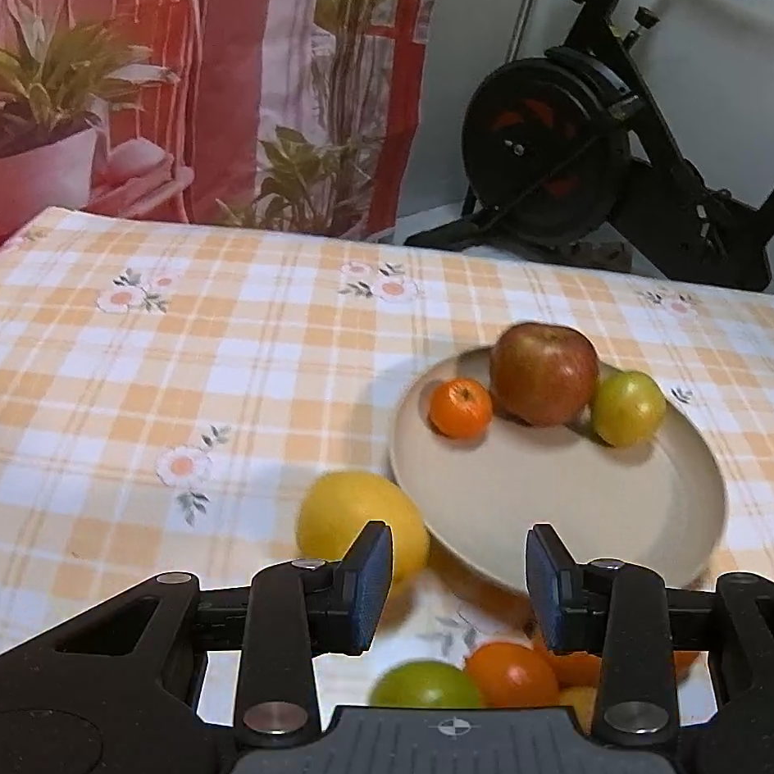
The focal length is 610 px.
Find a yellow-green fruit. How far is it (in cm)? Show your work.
Location: (630, 408)
Endpoints: (610, 376), (642, 441)
Size in pixels = √((642 − 610)² + (441 − 376)²) = 72 px
Physical size ≈ 4.4 cm
Depth = focal length × physical size / size in pixels = 610 × 4.4 / 72 = 37.3 cm
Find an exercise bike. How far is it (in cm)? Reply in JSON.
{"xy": [552, 167], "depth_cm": 138.3}
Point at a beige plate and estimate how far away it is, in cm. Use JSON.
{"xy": [653, 504], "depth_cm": 34.4}
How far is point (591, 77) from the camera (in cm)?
121.7
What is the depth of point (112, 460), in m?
0.298
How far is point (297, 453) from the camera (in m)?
0.333
